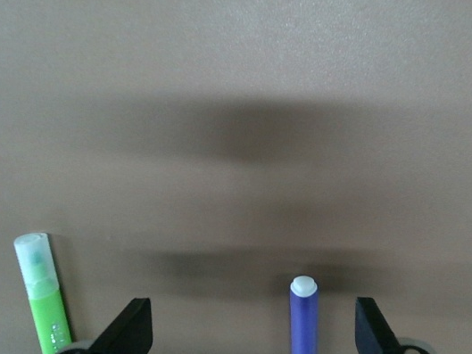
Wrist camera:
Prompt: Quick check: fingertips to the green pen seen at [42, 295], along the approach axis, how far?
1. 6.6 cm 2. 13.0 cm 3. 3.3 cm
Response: 3. 3.3 cm

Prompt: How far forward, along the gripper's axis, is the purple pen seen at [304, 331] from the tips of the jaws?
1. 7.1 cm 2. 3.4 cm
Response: 2. 3.4 cm

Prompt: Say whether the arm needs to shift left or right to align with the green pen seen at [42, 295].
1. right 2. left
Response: 2. left

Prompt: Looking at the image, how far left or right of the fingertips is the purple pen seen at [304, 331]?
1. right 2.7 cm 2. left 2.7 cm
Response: 1. right 2.7 cm

